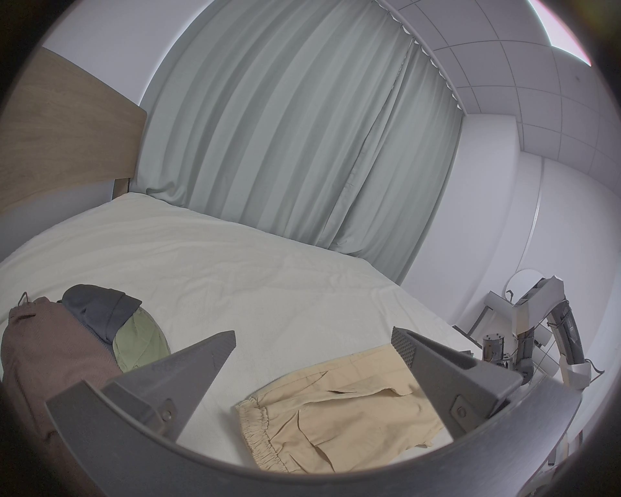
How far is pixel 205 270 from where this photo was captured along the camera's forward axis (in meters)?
0.44

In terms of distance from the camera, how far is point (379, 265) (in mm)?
1786

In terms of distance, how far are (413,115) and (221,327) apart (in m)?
2.02

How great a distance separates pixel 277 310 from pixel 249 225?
0.82m

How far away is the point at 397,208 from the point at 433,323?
114.0 centimetres

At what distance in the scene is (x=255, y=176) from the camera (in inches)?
39.19

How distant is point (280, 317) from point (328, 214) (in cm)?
103.4

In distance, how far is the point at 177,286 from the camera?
32.8 cm

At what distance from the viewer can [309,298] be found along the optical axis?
55.5cm

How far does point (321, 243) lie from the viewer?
139.0 centimetres

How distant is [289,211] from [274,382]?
105.9 cm

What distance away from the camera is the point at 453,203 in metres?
1.63

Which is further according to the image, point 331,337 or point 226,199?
point 226,199

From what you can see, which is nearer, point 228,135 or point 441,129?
point 228,135

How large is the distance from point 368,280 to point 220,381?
996mm

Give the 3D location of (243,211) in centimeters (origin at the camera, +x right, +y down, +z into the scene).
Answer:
(-44.7, -25.2, 107.2)

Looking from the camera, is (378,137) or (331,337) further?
(378,137)

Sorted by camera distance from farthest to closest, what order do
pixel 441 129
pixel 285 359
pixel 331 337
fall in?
pixel 441 129
pixel 331 337
pixel 285 359

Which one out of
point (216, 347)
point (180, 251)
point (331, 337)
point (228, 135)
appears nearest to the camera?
point (216, 347)

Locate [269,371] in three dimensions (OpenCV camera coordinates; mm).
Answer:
(-73, 219, 255)

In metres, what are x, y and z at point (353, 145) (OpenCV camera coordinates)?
(0.337, -0.802, 1.155)

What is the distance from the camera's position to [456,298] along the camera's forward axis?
1.55m

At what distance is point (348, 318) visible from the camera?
528 mm
